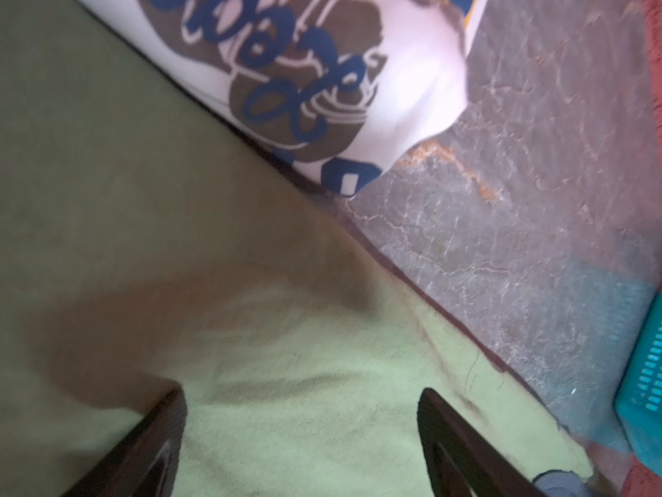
State the distance between the gripper fingertips and the green cloth located at (120,261).
0.072 m
